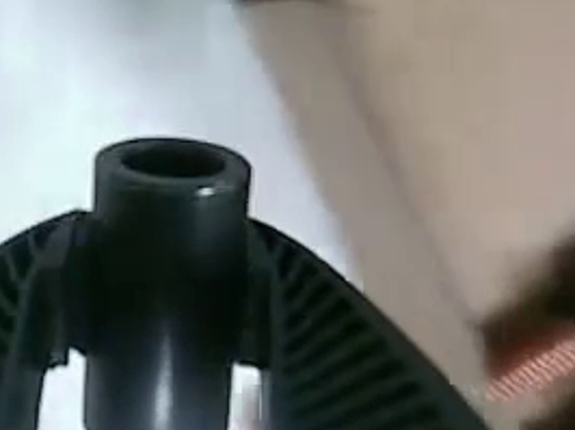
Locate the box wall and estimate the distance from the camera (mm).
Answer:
(325,132), 184 mm

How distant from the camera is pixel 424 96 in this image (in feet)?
0.612

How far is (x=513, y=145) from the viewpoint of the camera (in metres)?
0.194

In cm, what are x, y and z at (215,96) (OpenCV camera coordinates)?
(-1.3, -2.2, 17.7)

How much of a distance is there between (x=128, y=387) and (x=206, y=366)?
11mm

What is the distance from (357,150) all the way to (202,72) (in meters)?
0.033

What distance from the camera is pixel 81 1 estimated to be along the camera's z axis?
0.545 ft

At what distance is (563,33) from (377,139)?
0.050 metres

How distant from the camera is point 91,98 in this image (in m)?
0.171

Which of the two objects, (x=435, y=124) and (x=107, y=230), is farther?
(x=435, y=124)

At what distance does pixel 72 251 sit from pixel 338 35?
71mm

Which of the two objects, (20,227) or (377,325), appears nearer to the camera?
(377,325)

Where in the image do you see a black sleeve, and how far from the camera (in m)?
(169,336), 0.126 m

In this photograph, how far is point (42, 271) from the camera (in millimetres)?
120

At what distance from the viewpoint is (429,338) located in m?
0.190

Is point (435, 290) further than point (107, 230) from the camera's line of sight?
Yes

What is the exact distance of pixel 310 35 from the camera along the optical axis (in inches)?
6.93

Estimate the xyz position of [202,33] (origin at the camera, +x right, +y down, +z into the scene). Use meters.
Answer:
(-0.015, -0.033, 0.174)

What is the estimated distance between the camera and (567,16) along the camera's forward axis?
0.191 m
